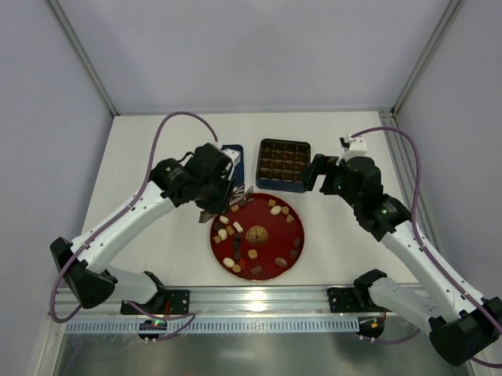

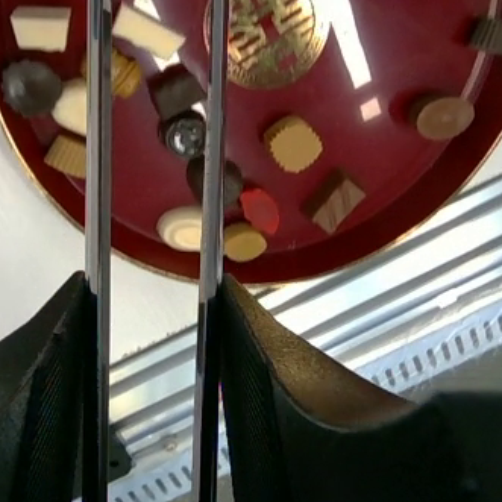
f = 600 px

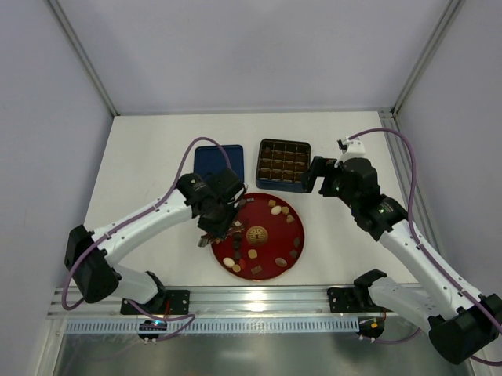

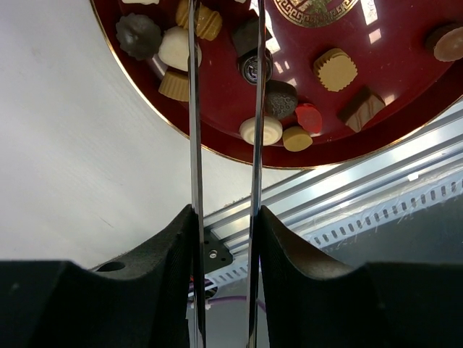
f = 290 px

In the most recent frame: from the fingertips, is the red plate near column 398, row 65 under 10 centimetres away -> No.
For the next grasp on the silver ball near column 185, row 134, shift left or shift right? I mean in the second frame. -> Right.
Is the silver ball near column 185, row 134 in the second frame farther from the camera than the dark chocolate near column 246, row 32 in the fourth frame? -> Yes.
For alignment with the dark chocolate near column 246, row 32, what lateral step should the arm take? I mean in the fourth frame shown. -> 1.4 centimetres right.
